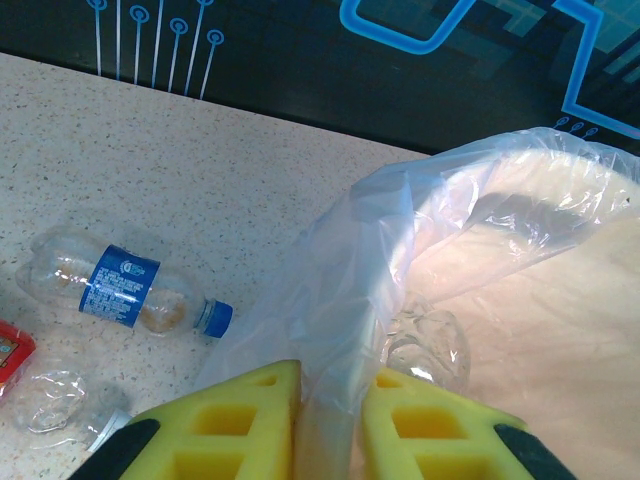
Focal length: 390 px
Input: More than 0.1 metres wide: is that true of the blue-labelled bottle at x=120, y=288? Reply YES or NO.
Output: NO
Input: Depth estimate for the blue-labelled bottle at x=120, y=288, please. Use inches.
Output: 11.5 inches
